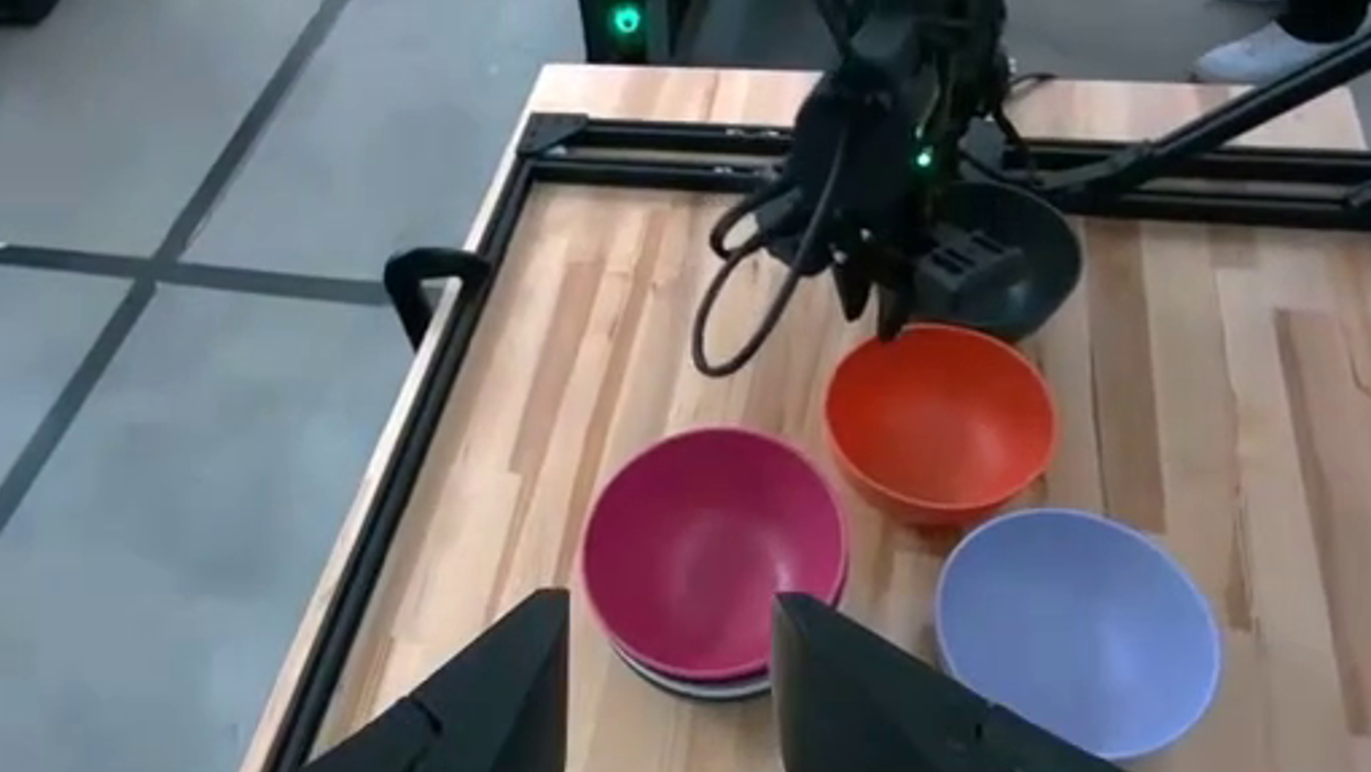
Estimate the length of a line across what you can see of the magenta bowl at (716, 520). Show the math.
Real span ≈ 15.3 cm
Opposite edges: (618, 643), (803, 459)
Span in the image = √((803 − 618)² + (643 − 459)²) = 261 px
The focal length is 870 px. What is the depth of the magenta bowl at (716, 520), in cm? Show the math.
Depth = focal length × real span ÷ span in the image = 870 × 15.3 ÷ 261 = 51.0 cm
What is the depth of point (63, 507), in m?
1.868
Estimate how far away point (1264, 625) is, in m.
0.552
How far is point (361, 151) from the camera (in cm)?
241.0
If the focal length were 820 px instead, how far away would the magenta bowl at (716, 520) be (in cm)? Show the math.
Depth = focal length × real span ÷ span in the image = 820 × 15.3 ÷ 261 = 48.1 cm
